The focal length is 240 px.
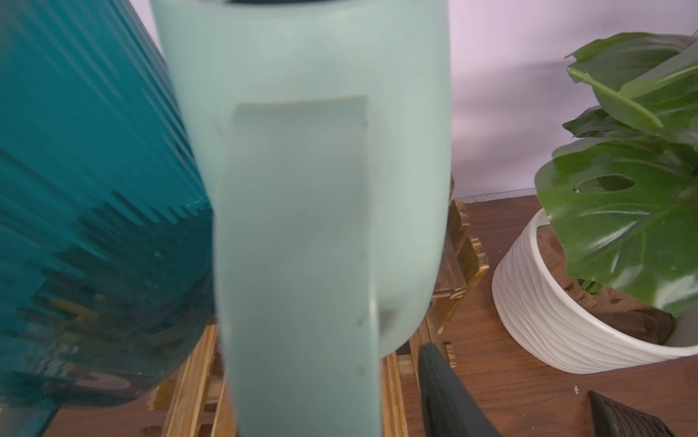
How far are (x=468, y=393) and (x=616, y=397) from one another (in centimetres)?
49.6

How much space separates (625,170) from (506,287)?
0.827ft

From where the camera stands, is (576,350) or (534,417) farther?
(534,417)

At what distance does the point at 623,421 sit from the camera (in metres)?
0.321

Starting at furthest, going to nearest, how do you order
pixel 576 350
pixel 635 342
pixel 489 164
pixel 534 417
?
1. pixel 489 164
2. pixel 534 417
3. pixel 576 350
4. pixel 635 342

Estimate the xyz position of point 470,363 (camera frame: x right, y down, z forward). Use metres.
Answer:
(0.181, 0.214, 0.391)

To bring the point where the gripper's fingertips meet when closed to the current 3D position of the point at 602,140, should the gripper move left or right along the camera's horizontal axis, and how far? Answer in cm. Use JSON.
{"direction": "right", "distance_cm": 18.5}

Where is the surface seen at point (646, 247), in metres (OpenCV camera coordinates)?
(0.178, 0.016, 0.150)

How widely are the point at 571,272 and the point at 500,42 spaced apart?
313 millimetres

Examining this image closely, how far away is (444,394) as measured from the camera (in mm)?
68

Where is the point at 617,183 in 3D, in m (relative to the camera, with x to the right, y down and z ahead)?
(0.181, -0.023, 0.169)

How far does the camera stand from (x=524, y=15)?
31.6 centimetres

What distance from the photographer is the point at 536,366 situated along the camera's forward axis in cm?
38.3

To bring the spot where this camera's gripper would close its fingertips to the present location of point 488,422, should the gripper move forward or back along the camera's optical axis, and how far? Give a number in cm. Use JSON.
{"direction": "back", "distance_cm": 3.6}

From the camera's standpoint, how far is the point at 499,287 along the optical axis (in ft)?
1.308

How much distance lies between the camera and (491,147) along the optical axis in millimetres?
479

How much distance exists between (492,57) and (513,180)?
29.8 centimetres

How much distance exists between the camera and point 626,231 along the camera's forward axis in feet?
0.508

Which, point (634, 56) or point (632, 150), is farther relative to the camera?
point (634, 56)

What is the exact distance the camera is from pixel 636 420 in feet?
1.069

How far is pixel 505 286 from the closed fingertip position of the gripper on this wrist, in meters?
0.367

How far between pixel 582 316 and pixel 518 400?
0.177 m

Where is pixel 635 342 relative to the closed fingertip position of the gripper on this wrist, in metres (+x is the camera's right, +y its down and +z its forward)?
(0.279, 0.064, 0.149)

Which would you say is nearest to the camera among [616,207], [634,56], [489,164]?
[616,207]

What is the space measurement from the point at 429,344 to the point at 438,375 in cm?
1.3

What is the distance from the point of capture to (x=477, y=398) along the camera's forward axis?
365 millimetres
